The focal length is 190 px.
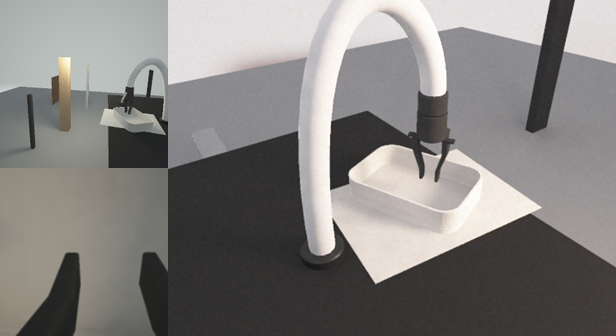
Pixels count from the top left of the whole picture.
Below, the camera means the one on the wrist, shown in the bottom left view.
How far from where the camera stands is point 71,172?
0.124 meters

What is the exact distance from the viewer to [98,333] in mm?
192

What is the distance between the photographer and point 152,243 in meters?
0.145

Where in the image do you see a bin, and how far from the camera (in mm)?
(105, 199), 131 mm

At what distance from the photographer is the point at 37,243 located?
0.153 meters

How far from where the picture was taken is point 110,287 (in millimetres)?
169
